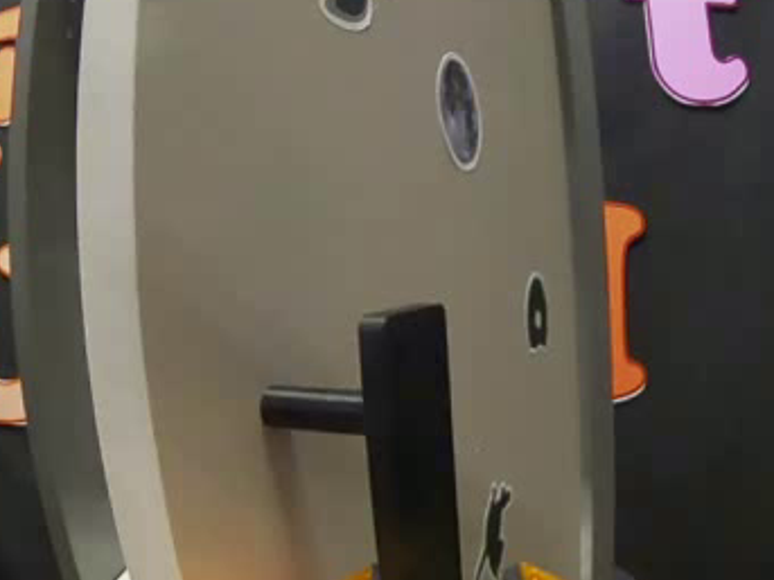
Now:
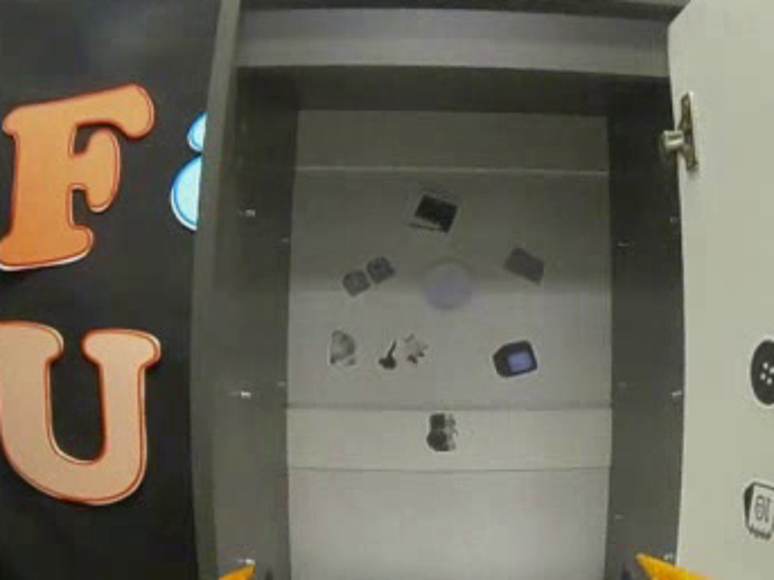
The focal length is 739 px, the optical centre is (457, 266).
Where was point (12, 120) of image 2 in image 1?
out of view
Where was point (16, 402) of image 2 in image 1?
out of view
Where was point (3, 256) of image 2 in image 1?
out of view
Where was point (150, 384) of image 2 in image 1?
hidden
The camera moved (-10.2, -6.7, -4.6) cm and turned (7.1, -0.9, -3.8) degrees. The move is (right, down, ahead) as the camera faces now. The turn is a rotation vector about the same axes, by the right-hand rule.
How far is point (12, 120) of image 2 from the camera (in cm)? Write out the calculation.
In image 1: out of view, so can't triangulate
Estimated depth ~ 102.6 cm
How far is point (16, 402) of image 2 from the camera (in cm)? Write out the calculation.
In image 1: out of view, so can't triangulate
Estimated depth ~ 93.7 cm
